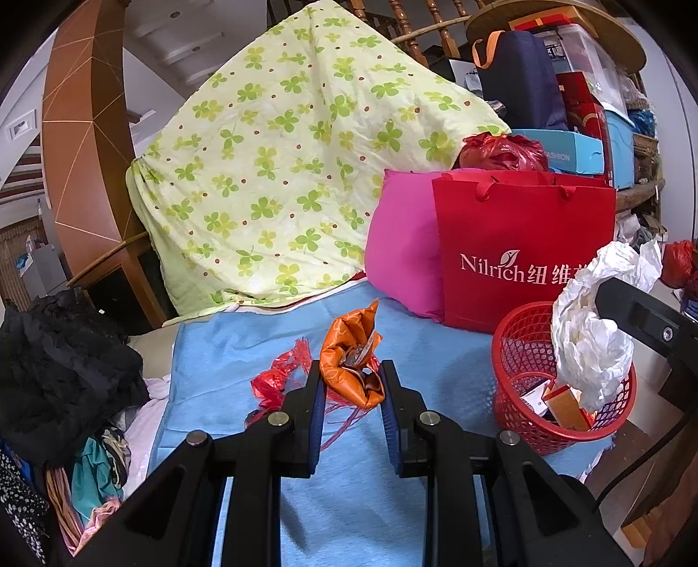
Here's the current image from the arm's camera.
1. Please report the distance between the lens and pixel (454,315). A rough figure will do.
54cm
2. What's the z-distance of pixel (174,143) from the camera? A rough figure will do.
83cm
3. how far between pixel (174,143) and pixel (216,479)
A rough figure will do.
127cm
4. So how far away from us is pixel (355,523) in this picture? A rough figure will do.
26cm
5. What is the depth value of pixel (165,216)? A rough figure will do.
86cm
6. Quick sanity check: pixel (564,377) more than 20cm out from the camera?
No
